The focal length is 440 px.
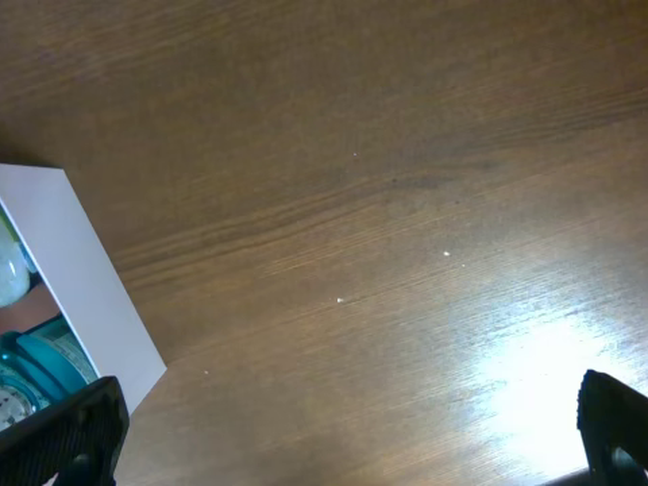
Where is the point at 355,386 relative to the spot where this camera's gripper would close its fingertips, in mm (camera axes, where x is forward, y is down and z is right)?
(299, 95, 26)

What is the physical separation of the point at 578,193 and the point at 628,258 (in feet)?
0.256

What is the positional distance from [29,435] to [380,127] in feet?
1.098

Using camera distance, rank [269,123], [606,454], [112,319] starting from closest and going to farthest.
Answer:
[606,454] → [112,319] → [269,123]

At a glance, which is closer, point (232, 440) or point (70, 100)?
point (70, 100)

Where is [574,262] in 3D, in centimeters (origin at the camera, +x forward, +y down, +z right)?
(38.5, 1.8, 22.5)

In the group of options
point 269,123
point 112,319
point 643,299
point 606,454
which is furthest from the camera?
point 643,299

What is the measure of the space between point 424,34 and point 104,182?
0.954ft

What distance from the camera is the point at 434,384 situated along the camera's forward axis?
396mm

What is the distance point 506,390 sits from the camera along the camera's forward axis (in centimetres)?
39.9

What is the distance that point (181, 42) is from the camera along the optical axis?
352 mm

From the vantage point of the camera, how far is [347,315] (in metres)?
0.385

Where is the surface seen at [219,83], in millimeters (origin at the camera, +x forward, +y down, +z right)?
(357, -130, -85)

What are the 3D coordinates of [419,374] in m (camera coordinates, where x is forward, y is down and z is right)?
(0.394, 0.119, 0.086)

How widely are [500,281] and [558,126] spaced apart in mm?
143

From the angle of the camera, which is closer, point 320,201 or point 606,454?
point 606,454

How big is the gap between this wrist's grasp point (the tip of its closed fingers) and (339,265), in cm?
28.5

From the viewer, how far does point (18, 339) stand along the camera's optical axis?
0.282 m

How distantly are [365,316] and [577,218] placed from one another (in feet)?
0.680

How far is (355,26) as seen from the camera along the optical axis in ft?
1.162

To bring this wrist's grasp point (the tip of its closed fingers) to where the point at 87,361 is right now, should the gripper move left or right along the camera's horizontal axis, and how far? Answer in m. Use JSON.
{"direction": "left", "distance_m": 0.161}

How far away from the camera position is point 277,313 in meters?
0.383

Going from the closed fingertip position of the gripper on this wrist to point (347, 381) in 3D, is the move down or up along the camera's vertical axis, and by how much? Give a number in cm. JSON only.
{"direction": "down", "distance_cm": 9.0}

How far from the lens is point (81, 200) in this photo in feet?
1.199

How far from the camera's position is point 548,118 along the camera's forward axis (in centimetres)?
36.8

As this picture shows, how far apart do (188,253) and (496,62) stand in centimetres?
30.4
